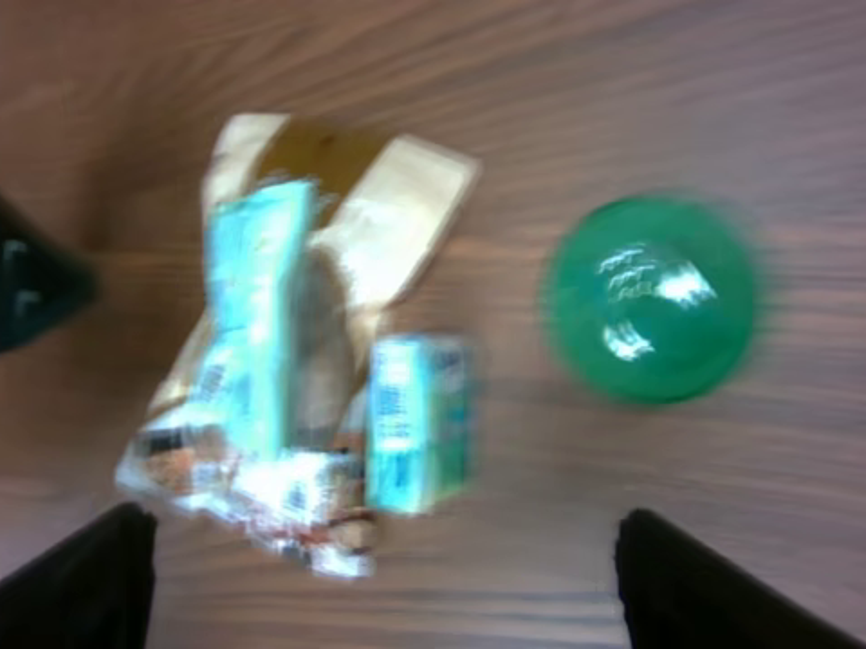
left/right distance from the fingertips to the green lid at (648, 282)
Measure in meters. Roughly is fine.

0.07 right

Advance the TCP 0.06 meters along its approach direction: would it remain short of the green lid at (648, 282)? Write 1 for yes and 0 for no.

1

